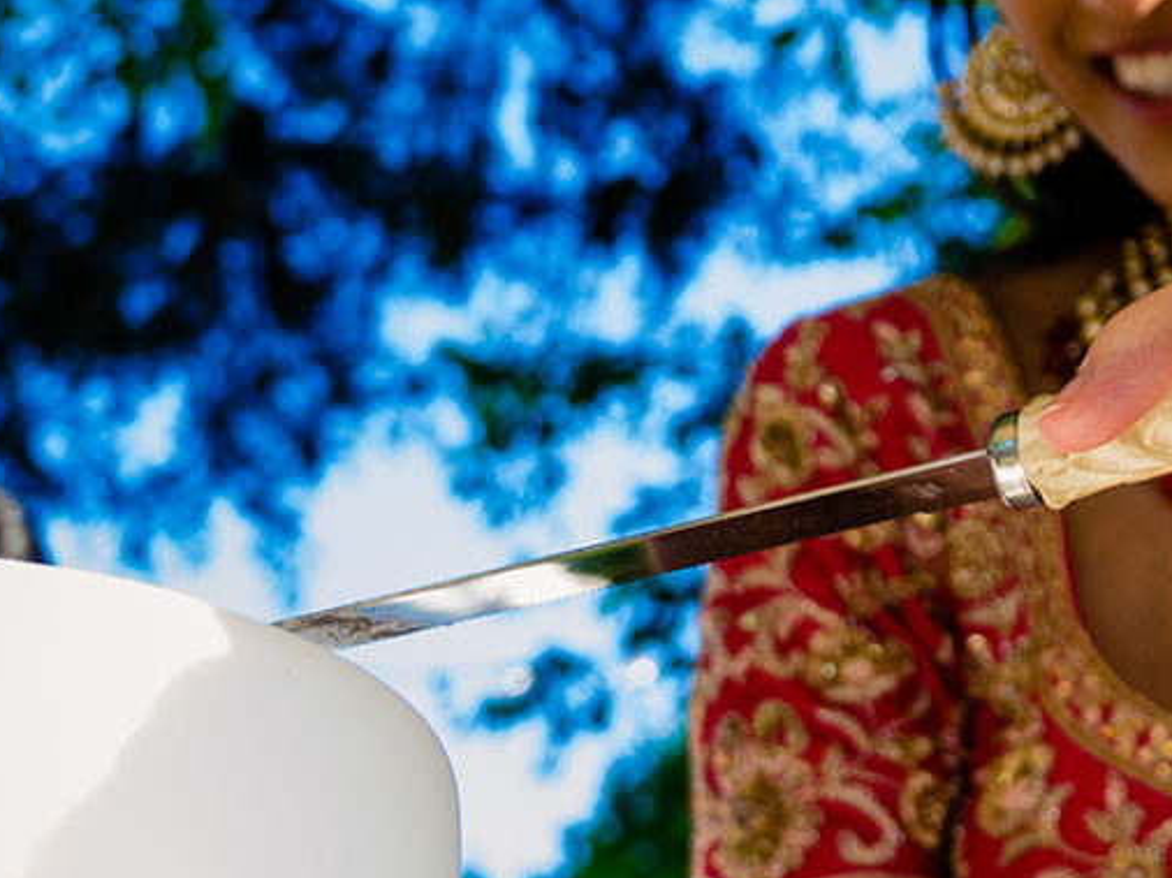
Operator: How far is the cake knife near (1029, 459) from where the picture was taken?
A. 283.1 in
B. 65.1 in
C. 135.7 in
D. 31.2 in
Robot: D.
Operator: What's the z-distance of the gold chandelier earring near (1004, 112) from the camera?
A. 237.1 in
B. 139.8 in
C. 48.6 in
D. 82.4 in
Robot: C.
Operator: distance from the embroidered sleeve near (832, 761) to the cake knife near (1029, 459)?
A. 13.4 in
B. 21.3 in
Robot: A.
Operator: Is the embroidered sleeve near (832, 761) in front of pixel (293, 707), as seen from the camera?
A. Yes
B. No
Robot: B.
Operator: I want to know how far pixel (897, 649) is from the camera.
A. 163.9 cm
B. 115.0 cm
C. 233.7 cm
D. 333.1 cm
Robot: B.
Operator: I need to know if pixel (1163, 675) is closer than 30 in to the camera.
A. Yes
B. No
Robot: B.
